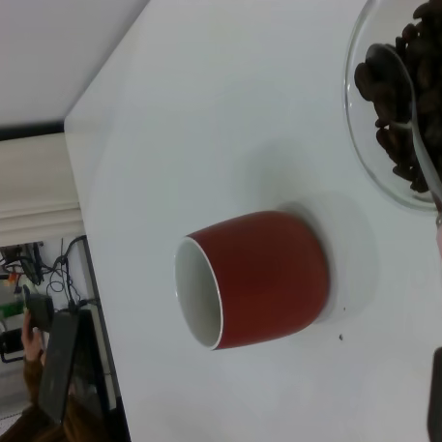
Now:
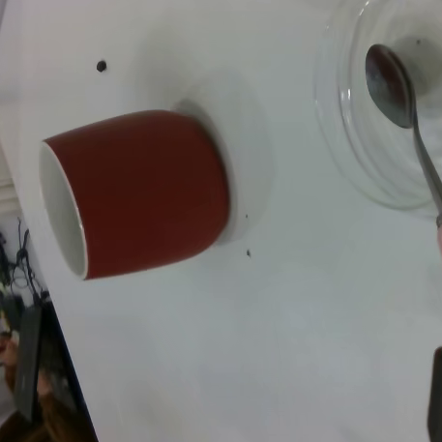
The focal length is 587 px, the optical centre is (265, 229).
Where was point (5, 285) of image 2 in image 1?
[34, 284]
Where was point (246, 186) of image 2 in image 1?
[348, 283]
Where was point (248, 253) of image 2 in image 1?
[340, 337]
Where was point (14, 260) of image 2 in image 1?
[50, 264]
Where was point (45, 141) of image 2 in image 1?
[190, 236]
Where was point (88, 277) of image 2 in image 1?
[218, 347]
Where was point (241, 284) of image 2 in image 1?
[328, 358]
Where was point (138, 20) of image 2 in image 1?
[260, 126]
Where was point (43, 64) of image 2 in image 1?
[142, 123]
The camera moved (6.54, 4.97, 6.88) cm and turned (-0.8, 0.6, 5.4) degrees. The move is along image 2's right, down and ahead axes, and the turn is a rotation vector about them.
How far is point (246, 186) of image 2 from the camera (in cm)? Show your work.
Same point in image 1: (348, 283)
Lens distortion: small
With the camera's turn undone = (348, 283) rotated by (0.8, -0.6, -5.4) degrees = (346, 267)
Shift in x = 346 - 246 = 100 px
Pixels from centre = 346 - 265 = 81 px
Depth = (focal length * move right - pixels from centre * move ahead) / shift = (587 * 6.54 - 81 * 6.88) / 100 = (3838.98 - 557.28) / 100 = 3281.7 / 100 = 32.8 cm
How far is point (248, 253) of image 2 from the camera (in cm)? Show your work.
Same point in image 1: (340, 337)
Lens distortion: small
With the camera's turn undone = (340, 337) rotated by (0.8, -0.6, -5.4) degrees = (343, 321)
Shift in x = 343 - 248 = 95 px
Pixels from centre = 343 - 265 = 78 px
Depth = (focal length * move right - pixels from centre * move ahead) / shift = (587 * 6.54 - 78 * 6.88) / 95 = (3838.98 - 536.64) / 95 = 3302.34 / 95 = 34.8 cm
